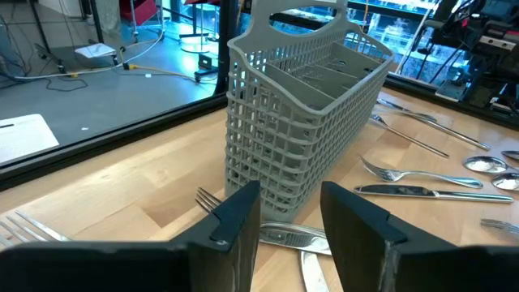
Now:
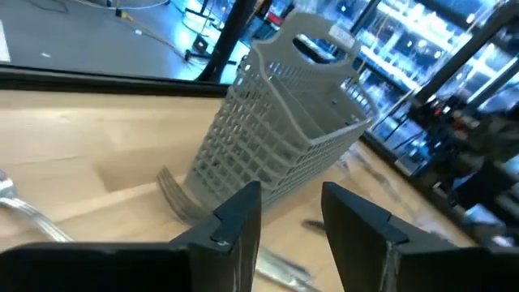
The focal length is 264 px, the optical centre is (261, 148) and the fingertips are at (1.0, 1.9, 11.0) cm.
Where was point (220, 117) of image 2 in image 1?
[231, 123]
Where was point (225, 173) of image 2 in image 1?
[256, 173]
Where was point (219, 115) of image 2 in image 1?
[229, 122]
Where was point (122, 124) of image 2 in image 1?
[156, 163]
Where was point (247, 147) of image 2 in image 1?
[265, 141]
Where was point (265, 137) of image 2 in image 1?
[277, 126]
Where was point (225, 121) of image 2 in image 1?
[237, 125]
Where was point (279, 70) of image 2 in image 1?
[270, 55]
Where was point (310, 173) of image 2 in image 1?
[343, 141]
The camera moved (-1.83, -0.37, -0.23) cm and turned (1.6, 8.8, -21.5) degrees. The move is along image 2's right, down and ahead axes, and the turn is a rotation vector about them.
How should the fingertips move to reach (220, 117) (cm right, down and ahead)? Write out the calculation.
Match in image 1: (231, 123)
Lens distortion: small
Without the rotation = (231, 123) rotated by (-1.6, -8.8, 21.5) degrees = (200, 113)
Parallax in x = 200 − 220 = -20 px
Pixels from centre = 200 − 261 = -61 px
Depth = (focal length × move right − pixels from centre × move ahead) / parallax = (264 × (-1.83) − (-61) × (-0.23)) / (-20) = (-483.12 − 14.03) / (-20) = -497.15 / (-20) = 24.9 cm
Right of the camera = (x − centre x) × depth / focal length = (220 − 261) × 24.9 / 264 = -3.9 cm
Down from the camera = (y − centre y) × depth / focal length = (117 − 148) × 24.9 / 264 = -2.9 cm
From the fingertips = (right, down, depth) − fingertips = (-3.9, -2.9, 24.9) − (1.0, 1.9, 11.0) = (-4.9, -4.8, 13.9) cm
Between the fingers? no
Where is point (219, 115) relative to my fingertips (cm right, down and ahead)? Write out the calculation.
Match in image 1: (229, 122)
Lens distortion: small
Without the rotation = (229, 122) rotated by (-1.6, -8.8, 21.5) degrees = (199, 111)
Parallax in x = 199 − 219 = -20 px
Pixels from centre = 199 − 261 = -62 px
Depth = (focal length × move right − pixels from centre × move ahead) / parallax = (264 × (-1.83) − (-62) × (-0.23)) / (-20) = (-483.12 − 14.26) / (-20) = -497.38 / (-20) = 24.9 cm
Right of the camera = (x − centre x) × depth / focal length = (219 − 261) × 24.9 / 264 = -4.0 cm
Down from the camera = (y − centre y) × depth / focal length = (115 − 148) × 24.9 / 264 = -3.1 cm
From the fingertips = (right, down, depth) − fingertips = (-4.0, -3.1, 24.9) − (1.0, 1.9, 11.0) = (-5.0, -5.0, 13.9) cm
Between the fingers? no
